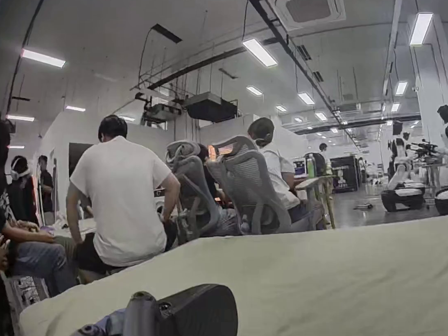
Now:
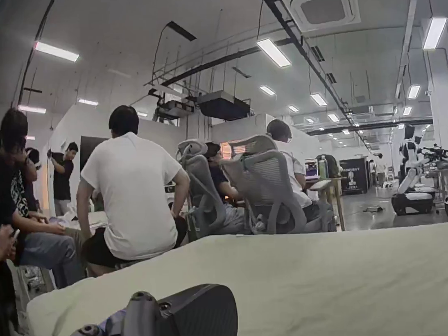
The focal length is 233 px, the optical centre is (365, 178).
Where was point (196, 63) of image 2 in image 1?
[182, 65]
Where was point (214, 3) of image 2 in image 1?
[199, 4]
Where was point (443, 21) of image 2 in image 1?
[429, 16]
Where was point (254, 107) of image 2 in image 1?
[242, 108]
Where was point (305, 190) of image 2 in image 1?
[293, 190]
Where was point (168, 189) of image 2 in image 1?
[157, 193]
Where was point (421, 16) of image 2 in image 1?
[407, 12]
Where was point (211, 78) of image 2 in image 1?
[197, 80]
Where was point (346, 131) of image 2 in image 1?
[334, 130]
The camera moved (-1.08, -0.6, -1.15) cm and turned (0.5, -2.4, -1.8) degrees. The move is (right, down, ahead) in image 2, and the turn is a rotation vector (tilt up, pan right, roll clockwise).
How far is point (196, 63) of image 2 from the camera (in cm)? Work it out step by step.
Same point in image 1: (182, 65)
Lens distortion: too large to triangulate
Depth ≈ 558.1 cm
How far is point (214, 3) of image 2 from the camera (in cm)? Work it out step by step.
Same point in image 1: (199, 4)
Lens distortion: too large to triangulate
Depth ≈ 360.0 cm
